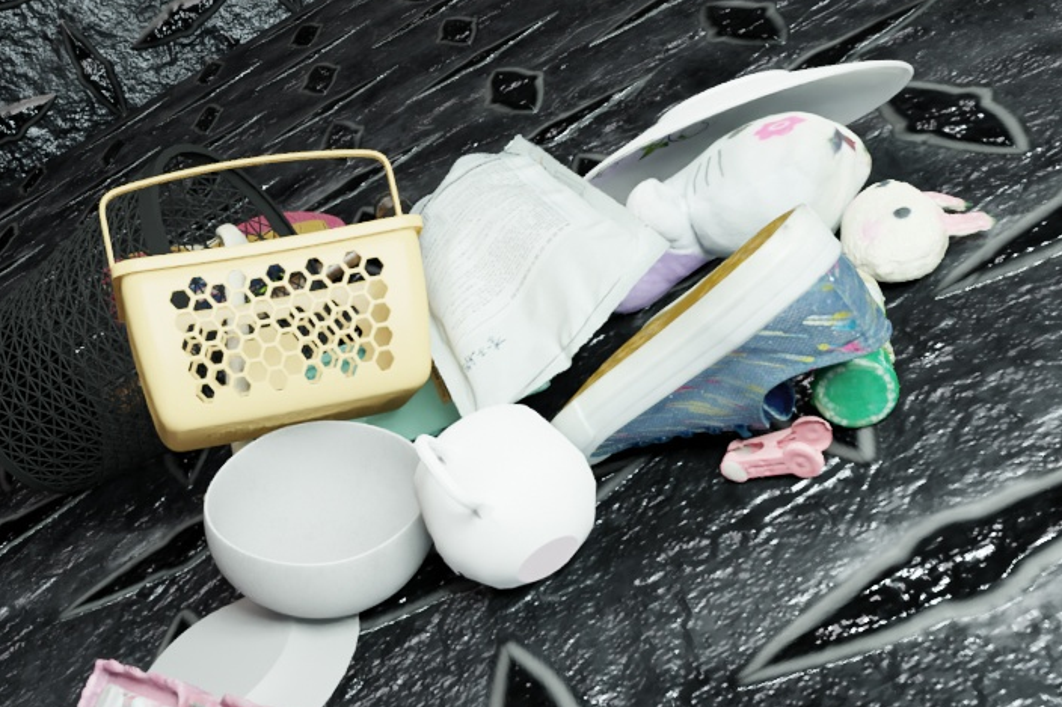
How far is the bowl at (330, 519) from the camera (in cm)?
80.5
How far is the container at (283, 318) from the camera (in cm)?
85.0
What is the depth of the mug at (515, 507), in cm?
70.6
